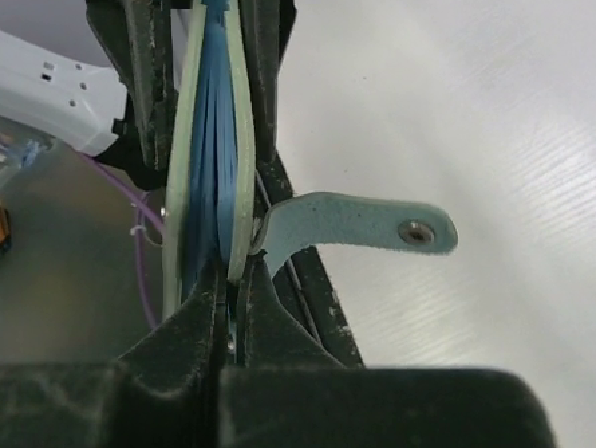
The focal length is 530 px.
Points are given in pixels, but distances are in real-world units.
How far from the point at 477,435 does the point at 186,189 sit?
98mm

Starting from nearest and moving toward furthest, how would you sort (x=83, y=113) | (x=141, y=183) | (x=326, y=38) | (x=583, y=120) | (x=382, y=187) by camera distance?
(x=583, y=120) → (x=83, y=113) → (x=382, y=187) → (x=141, y=183) → (x=326, y=38)

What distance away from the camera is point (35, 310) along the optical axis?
669 mm

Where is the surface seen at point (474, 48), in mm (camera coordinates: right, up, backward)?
(146, 145, -438)

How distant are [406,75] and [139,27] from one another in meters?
0.380

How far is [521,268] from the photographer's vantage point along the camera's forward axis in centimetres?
37.3

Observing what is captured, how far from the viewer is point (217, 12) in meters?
0.139

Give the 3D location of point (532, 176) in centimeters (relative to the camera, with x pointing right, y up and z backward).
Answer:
(16.7, 3.4, -38.6)

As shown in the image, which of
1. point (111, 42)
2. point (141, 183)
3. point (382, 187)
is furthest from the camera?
point (141, 183)

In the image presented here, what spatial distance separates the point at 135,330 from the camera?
55.6 cm

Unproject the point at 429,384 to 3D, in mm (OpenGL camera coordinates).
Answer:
(8, -10, -34)

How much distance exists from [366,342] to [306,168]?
0.172m

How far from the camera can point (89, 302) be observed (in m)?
0.613

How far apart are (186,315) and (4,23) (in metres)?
0.701

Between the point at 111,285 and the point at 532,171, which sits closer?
the point at 532,171

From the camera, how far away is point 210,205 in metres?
0.124

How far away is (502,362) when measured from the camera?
1.193ft

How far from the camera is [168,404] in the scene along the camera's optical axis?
4.3cm

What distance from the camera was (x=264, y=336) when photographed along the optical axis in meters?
0.090

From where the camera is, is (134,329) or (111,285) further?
(111,285)

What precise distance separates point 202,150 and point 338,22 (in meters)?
0.450

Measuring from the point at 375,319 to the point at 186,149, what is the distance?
323 mm

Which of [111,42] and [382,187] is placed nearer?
[111,42]
